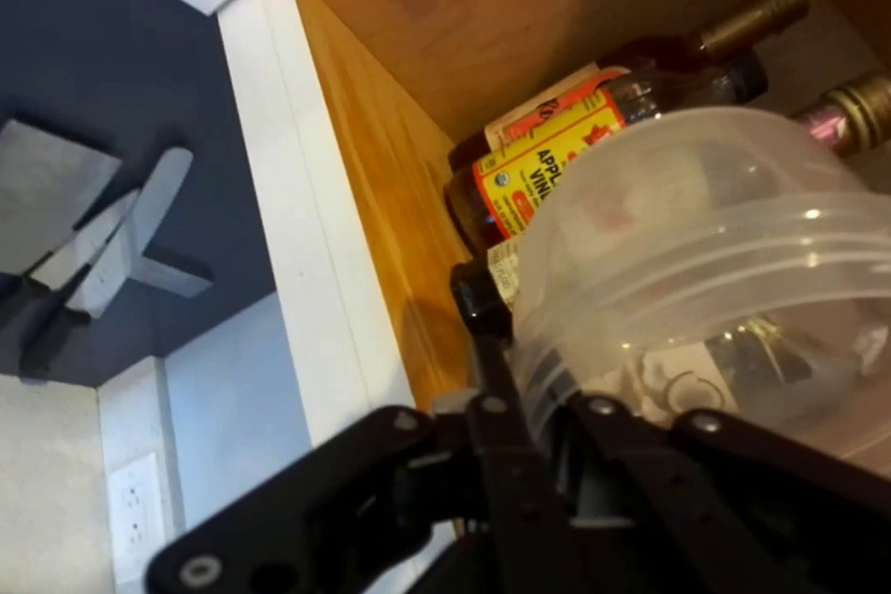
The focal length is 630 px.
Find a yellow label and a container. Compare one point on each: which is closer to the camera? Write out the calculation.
Yellow label: pixel (515, 173), depth ~ 37.8 cm
Container: pixel (728, 276), depth ~ 13.3 cm
Comparison: 13.3 < 37.8
Closer to the camera: container
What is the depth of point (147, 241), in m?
0.549
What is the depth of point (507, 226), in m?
0.385
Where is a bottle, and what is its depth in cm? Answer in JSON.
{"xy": [672, 54], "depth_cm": 39.5}
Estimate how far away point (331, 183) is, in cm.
28.3
